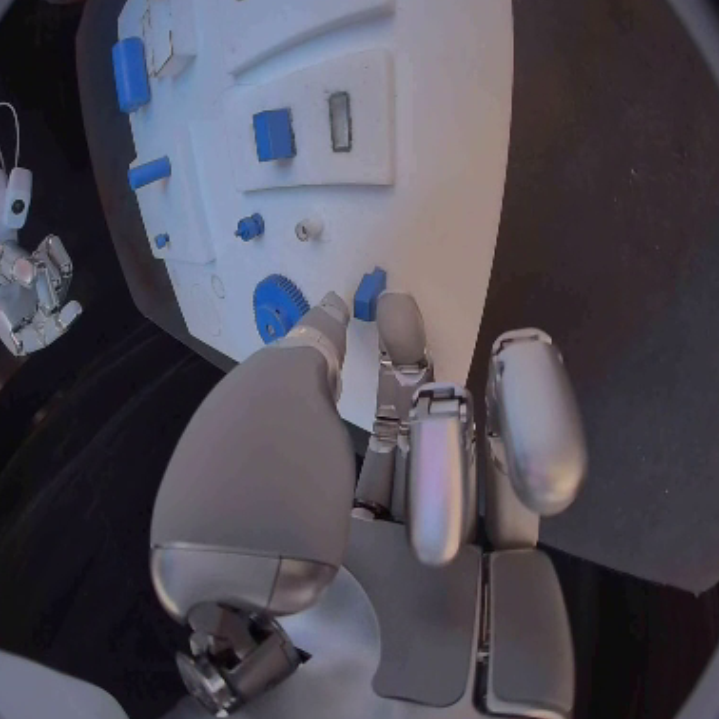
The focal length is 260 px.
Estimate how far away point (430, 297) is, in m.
0.139
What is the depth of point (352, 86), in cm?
9.4
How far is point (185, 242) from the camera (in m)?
0.225
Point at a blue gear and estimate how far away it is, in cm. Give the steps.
Position in the image: (278, 305)
Edges: (257, 323), (295, 285)
Apparent span = sqrt((295 - 257)**2 + (323 - 285)**2) = 54 px
Real span ~ 4.1 cm
Distance from the camera = focal length * real span / apparent span = 260 * 4.1 / 54 = 19.7 cm
